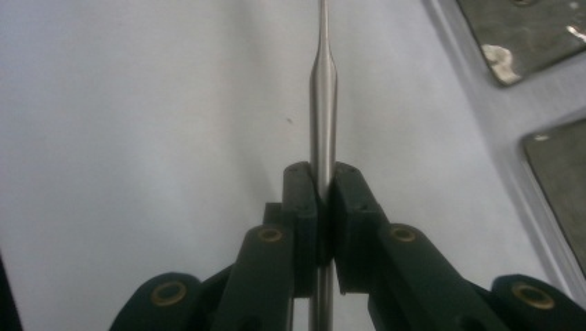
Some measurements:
Query: Point [424, 193] is how far from the camera?
Result: The photo places point [424, 193] at a depth of 0.163 meters.
Query: i need the depth for point [54, 167]
Result: The depth of point [54, 167] is 0.124 meters.
Query: Can you tell how far point [438, 126] is from the camera?
Result: From where the picture was taken, point [438, 126] is about 0.173 meters away.
